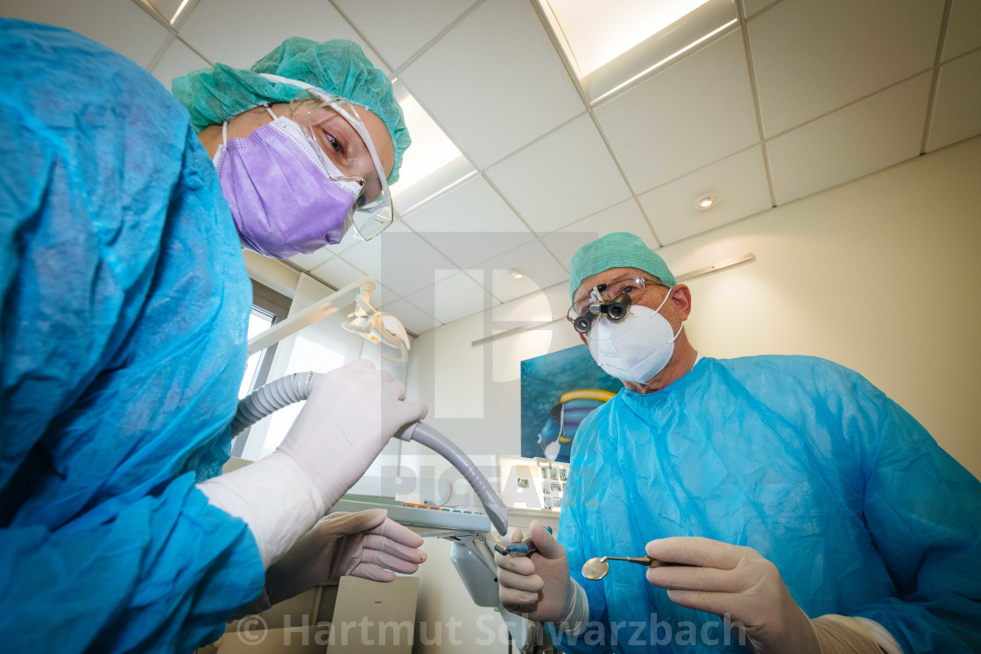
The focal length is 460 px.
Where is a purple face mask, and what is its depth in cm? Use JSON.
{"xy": [283, 193], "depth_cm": 42.9}
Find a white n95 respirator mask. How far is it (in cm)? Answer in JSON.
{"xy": [634, 343], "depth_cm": 60.8}
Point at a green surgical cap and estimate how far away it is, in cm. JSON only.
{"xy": [303, 67], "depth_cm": 53.6}
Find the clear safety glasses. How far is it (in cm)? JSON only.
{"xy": [346, 155], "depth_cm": 48.6}
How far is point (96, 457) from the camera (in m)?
0.25
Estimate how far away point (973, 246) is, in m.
0.81
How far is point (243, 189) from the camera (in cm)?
41.5
